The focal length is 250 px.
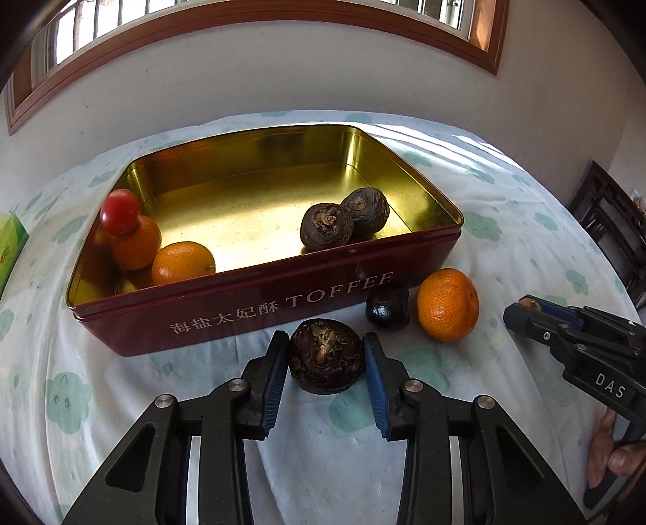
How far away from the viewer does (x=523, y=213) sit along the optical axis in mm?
260

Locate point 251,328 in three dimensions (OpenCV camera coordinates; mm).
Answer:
(-40, 30, 128)

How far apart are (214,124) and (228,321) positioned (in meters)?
0.398

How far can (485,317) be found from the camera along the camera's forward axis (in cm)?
14.7

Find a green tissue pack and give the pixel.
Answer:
[11,246]

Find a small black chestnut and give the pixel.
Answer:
(386, 308)

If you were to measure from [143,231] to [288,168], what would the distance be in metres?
0.162

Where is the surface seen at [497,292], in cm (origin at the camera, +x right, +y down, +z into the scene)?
(13.7, 1.5, 16.3)

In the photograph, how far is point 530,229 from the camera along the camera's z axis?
0.234 meters

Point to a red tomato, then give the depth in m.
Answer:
[120, 213], 0.113 m

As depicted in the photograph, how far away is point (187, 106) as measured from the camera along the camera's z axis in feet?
1.345

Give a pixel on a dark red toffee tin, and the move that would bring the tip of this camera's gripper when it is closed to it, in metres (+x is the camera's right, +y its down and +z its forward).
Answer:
(259,307), offset (-0.031, -0.019, -0.015)

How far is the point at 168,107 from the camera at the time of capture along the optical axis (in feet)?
1.286

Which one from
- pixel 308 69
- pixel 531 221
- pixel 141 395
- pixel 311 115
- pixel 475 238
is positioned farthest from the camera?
pixel 308 69

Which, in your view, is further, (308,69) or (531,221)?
(308,69)

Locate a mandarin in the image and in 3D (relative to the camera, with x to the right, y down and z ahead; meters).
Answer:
[446,305], at (0.062, 0.016, 0.115)

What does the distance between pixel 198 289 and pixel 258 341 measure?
0.049 meters

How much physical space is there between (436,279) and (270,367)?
95 millimetres

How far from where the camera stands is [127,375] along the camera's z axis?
0.330 feet

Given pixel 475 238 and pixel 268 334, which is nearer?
pixel 268 334

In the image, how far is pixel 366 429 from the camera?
0.102m

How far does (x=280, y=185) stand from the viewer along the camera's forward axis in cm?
22.6
